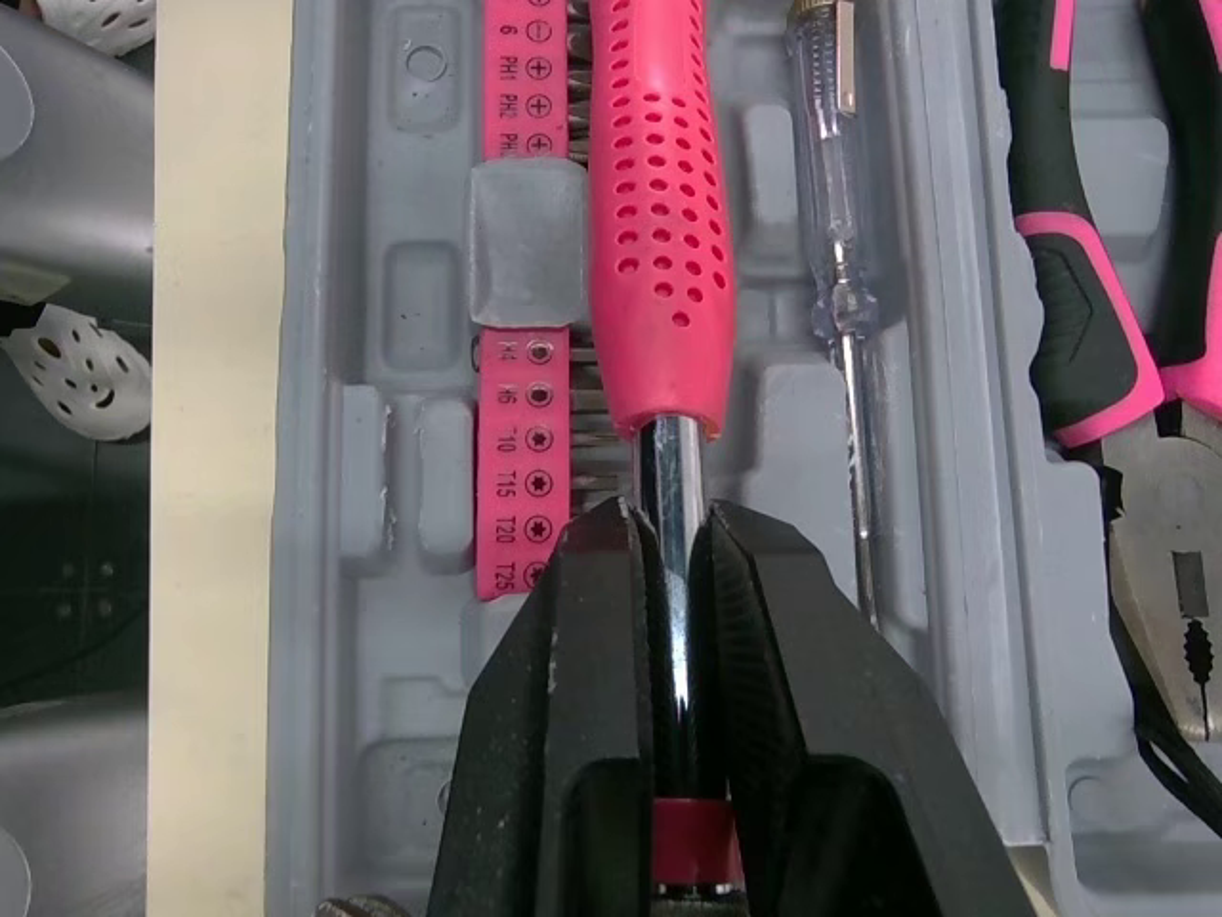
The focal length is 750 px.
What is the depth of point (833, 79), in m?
0.14
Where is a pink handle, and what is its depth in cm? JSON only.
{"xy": [663, 253], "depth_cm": 10.3}
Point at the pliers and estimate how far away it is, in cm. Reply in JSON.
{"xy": [1131, 402], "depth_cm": 13.1}
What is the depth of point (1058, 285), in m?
0.14
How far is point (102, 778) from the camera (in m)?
0.24
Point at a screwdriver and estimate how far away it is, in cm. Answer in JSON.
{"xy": [821, 29], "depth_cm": 13.9}
